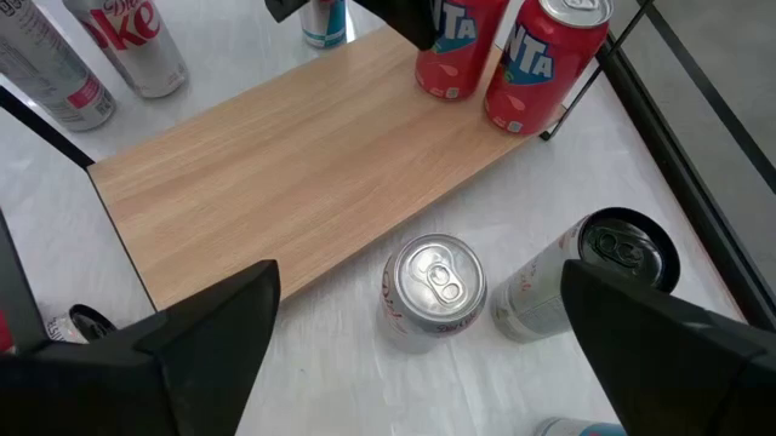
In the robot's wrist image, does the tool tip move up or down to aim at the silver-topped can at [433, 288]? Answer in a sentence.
To be aimed dead at the silver-topped can at [433, 288], I should move in my camera view down.
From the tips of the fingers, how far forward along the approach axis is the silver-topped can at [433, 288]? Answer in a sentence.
Ignoring sideways offset, the silver-topped can at [433, 288] is ahead of the fingertips along the approach axis by 105 mm.
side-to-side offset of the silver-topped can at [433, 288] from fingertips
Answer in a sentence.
The side offset from the fingertips to the silver-topped can at [433, 288] works out to 15 mm right.
